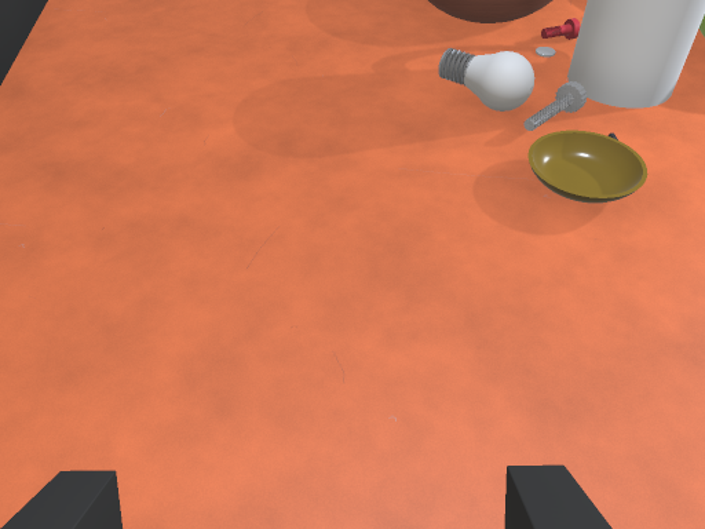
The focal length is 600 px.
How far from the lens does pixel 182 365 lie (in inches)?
12.55

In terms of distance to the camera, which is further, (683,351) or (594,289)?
(594,289)

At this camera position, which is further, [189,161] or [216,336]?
[189,161]

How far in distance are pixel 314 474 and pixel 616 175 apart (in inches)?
11.80

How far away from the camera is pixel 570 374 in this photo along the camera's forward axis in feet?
1.028

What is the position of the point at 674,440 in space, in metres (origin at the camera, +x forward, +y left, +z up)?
(0.286, -0.154, -0.084)

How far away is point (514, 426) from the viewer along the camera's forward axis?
292mm

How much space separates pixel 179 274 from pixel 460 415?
0.187 meters

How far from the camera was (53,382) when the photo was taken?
31.2 centimetres

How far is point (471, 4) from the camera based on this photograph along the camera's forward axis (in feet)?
1.859

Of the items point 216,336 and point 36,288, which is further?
point 36,288

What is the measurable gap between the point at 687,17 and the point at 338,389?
38.4 centimetres

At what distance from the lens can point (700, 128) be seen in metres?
0.476

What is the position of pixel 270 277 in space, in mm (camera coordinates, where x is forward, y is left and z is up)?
(364, 50, -8)

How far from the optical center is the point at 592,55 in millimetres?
490

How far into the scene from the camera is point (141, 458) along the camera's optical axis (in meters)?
0.282

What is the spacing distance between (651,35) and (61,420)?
47.6 centimetres
